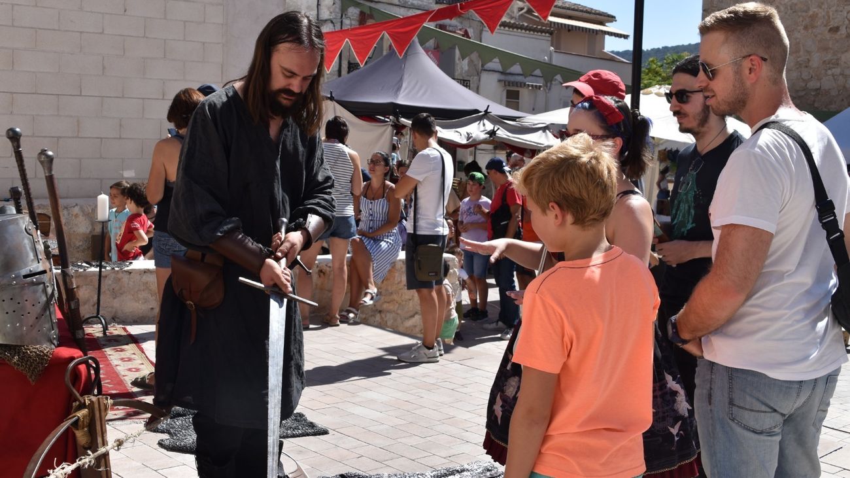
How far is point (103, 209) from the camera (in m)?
6.121
